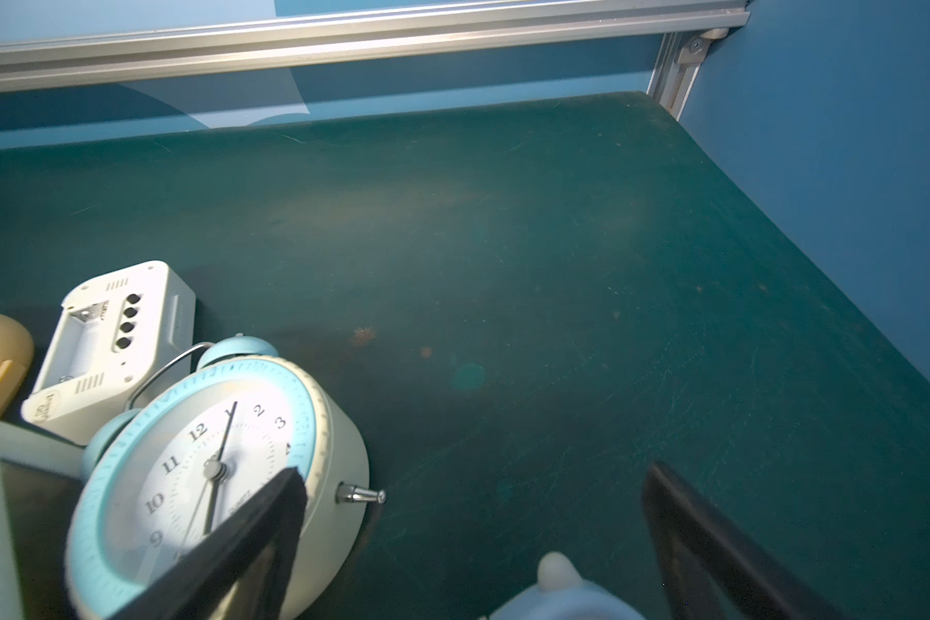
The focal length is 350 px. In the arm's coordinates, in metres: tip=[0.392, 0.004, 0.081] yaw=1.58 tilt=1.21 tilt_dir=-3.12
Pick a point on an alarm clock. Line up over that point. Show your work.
Alarm clock: at (243, 420)
Where the gripper would land: (466, 554)
Gap right in the picture ≈ -0.088 m
Gap up in the picture ≈ 0.034 m
Picture right, in the arm's axes = (cos(yaw), sin(yaw)) = (cos(1.58), sin(1.58)) = (-0.009, 1.000)
Picture up, in the arm's axes = (-sin(yaw), cos(yaw)) = (-1.000, -0.009)
Move = gap right × picture right + gap up × picture up = -0.088 × (-0.009, 1.000) + 0.034 × (-1.000, -0.009) = (-0.033, -0.088) m
Target = tip + move = (0.392, 0.004) + (-0.033, -0.088) = (0.359, -0.084) m
Length of the move = √((-0.033)² + (-0.088)²) = 0.094 m
Already lined up (within 0.02 m)? 0.094 ≥ 0.02, so no
